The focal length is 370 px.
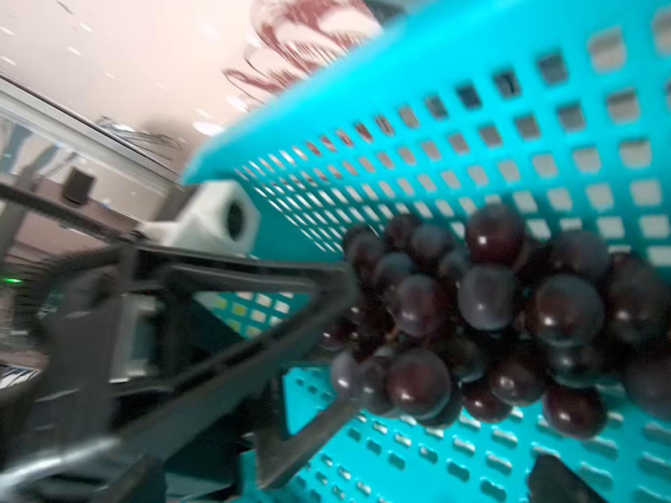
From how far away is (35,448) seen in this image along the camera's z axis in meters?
0.106

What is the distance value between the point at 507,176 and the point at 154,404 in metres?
0.128

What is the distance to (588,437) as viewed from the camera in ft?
0.383

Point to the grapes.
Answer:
(497,314)

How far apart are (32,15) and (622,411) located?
510mm

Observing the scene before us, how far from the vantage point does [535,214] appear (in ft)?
0.424

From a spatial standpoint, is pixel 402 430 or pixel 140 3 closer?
pixel 402 430

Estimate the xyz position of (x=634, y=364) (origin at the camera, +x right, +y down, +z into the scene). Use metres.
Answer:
(0.092, 0.032, 0.110)

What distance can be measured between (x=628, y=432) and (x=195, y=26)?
1.103ft

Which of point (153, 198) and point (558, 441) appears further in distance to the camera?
point (153, 198)

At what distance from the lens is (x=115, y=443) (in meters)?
0.099

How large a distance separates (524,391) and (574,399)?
15 millimetres

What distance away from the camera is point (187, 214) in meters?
0.193

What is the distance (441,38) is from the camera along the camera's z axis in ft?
0.330

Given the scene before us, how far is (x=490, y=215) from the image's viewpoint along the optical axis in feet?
0.411

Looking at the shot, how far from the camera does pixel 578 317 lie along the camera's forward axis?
10.4 centimetres

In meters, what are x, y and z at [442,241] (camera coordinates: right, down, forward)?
(0.043, -0.004, 0.148)

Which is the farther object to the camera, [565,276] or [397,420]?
[397,420]
